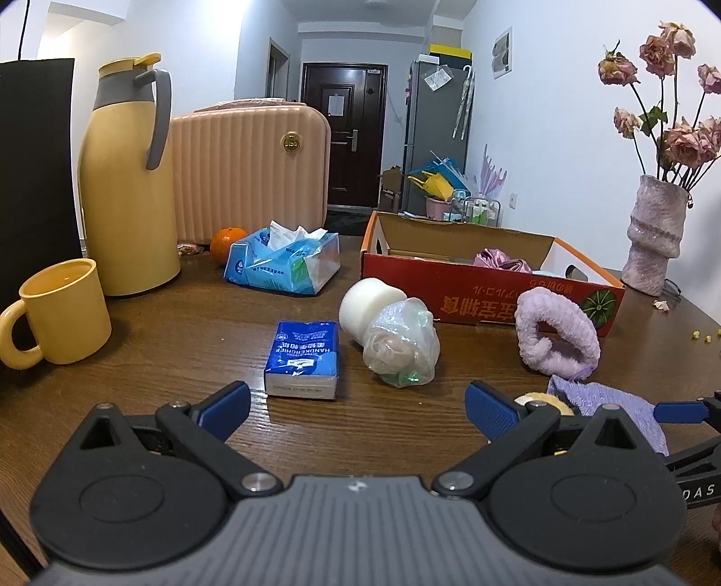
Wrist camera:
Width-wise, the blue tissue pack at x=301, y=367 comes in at 2.0 inches.
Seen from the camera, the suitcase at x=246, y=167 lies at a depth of 18.4 inches.
